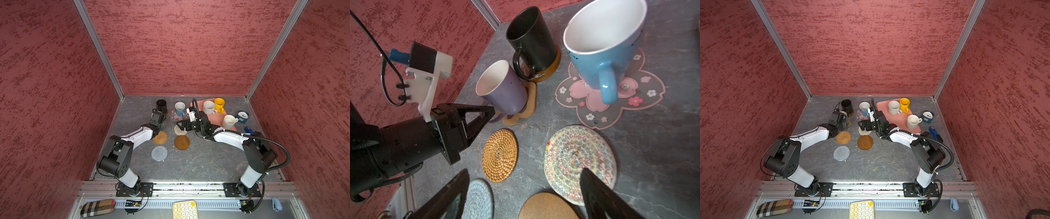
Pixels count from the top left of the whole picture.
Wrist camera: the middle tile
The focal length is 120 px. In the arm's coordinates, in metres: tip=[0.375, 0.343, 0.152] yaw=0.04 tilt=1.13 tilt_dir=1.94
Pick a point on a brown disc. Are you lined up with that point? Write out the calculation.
Brown disc: pixel (552, 66)
Going straight down, the gripper lands at: (569, 182)
Offset right in the image ≈ 0.010 m, after correcting for the viewing angle (in raw pixels, the point is left of the landing spot)
Offset up in the image ≈ 0.218 m
Image right, in the arm's axes = (cos(yaw), sin(yaw)) = (cos(0.04), sin(0.04)) = (0.999, 0.040)
Image up, in the arm's axes = (-sin(yaw), cos(yaw)) = (-0.040, 0.999)
Move = offset right × image right + offset up × image up = 0.010 × (0.999, 0.040) + 0.218 × (-0.040, 0.999) = (0.001, 0.218) m
New position = tip + move = (0.375, 0.343) + (0.001, 0.218) = (0.376, 0.561) m
Length of the move = √(0.001² + 0.218²) = 0.218 m
Lined up (within 0.02 m)? 0.218 ≥ 0.02, so no
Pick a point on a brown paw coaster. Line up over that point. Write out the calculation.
Brown paw coaster: pixel (523, 111)
Going straight down, the gripper lands at: (569, 182)
Offset right in the image ≈ -0.077 m
Offset up in the image ≈ 0.135 m
Image right, in the arm's axes = (cos(yaw), sin(yaw)) = (cos(0.04), sin(0.04)) = (0.999, 0.040)
Image up, in the arm's axes = (-sin(yaw), cos(yaw)) = (-0.040, 0.999)
Move = offset right × image right + offset up × image up = -0.077 × (0.999, 0.040) + 0.135 × (-0.040, 0.999) = (-0.082, 0.132) m
New position = tip + move = (0.375, 0.343) + (-0.082, 0.132) = (0.293, 0.475) m
Length of the move = √((-0.082)² + 0.132²) = 0.155 m
Lined up before the move (within 0.02 m)? 0.155 ≥ 0.02, so no
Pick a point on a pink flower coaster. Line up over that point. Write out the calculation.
Pink flower coaster: pixel (634, 95)
Going straight down, the gripper lands at: (569, 182)
Offset right in the image ≈ 0.117 m
Offset up in the image ≈ 0.102 m
Image right, in the arm's axes = (cos(yaw), sin(yaw)) = (cos(0.04), sin(0.04)) = (0.999, 0.040)
Image up, in the arm's axes = (-sin(yaw), cos(yaw)) = (-0.040, 0.999)
Move = offset right × image right + offset up × image up = 0.117 × (0.999, 0.040) + 0.102 × (-0.040, 0.999) = (0.113, 0.107) m
New position = tip + move = (0.375, 0.343) + (0.113, 0.107) = (0.488, 0.450) m
Length of the move = √(0.113² + 0.107²) = 0.156 m
Lined up before the move (within 0.02 m)? 0.156 ≥ 0.02, so no
